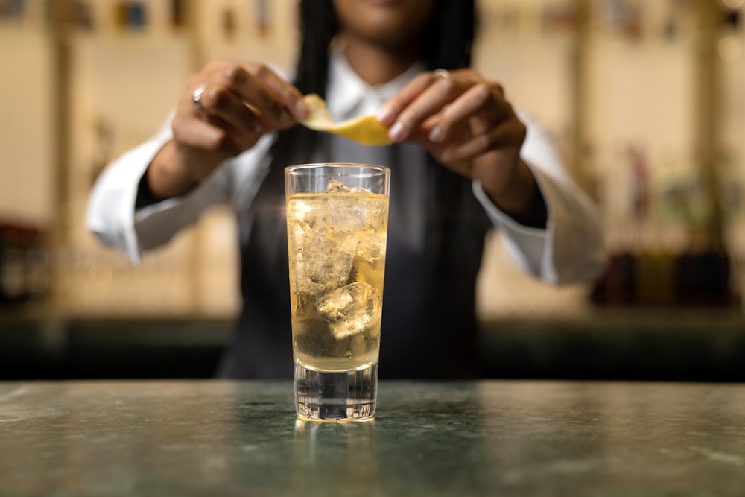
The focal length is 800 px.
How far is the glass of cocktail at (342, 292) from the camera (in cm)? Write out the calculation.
Edge pixels: (336, 163), (336, 422)
Actual size ≈ 22.9 cm
Size in pixels = 422 - 163 = 259 px
Depth = focal length · actual size / size in pixels = 800 · 22.9 / 259 = 70.7 cm
